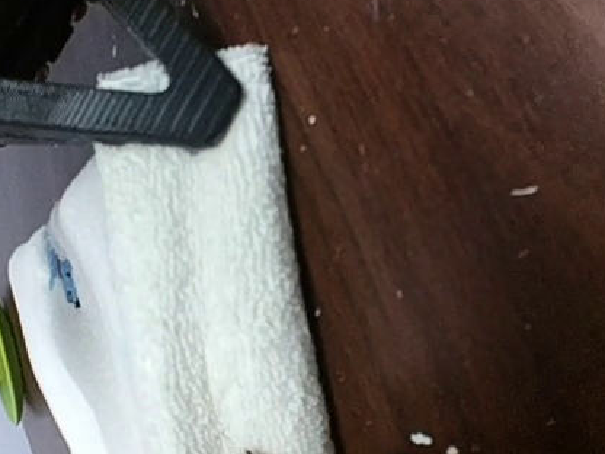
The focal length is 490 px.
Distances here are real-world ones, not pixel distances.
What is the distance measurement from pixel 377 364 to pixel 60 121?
0.081 m

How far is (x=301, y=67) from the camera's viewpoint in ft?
0.333

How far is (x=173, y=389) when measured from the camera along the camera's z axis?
0.368ft

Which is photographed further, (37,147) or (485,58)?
(37,147)

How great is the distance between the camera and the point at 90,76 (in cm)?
19.3

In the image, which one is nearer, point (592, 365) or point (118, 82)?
point (592, 365)

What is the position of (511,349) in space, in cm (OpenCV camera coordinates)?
(3.4, 2.0, 7.4)

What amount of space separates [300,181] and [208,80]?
0.029 metres

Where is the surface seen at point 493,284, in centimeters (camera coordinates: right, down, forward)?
(3.1, 0.9, 7.5)

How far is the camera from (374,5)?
86mm

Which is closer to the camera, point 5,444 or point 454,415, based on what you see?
point 454,415

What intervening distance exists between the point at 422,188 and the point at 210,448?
3.19 inches

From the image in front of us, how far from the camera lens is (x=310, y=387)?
0.103 meters

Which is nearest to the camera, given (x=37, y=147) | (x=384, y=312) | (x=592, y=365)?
(x=592, y=365)

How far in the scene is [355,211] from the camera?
9.5cm

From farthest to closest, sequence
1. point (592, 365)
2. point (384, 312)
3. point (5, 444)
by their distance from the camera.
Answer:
point (5, 444) → point (384, 312) → point (592, 365)

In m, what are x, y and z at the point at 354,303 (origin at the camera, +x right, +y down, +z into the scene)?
(0.010, 0.015, 0.097)

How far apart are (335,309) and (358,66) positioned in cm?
4.9

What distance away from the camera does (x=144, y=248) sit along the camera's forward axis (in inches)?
4.33

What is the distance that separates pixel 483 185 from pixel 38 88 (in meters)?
0.087

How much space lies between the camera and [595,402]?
63mm

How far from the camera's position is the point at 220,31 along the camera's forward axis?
0.122m

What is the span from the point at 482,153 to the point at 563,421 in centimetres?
4.6
